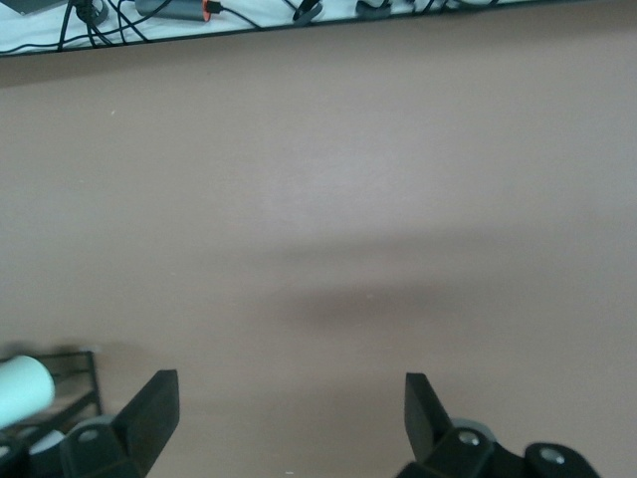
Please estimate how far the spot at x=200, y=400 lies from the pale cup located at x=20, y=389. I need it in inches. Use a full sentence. A straight line from the spot at x=200, y=400 to the pale cup located at x=20, y=389 would be 8.8 in long.
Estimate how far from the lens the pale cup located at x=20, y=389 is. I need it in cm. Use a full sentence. The pale cup located at x=20, y=389 is at a depth of 46.9 cm.
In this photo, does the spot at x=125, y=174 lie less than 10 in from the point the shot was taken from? no
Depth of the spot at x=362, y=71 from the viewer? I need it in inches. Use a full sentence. Seen from the camera, the spot at x=362, y=71 lies at a depth of 20.4 in.
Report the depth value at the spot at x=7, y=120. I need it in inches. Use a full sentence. Relative to the camera, the spot at x=7, y=120 sits at a depth of 22.0 in.
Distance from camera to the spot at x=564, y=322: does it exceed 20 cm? yes
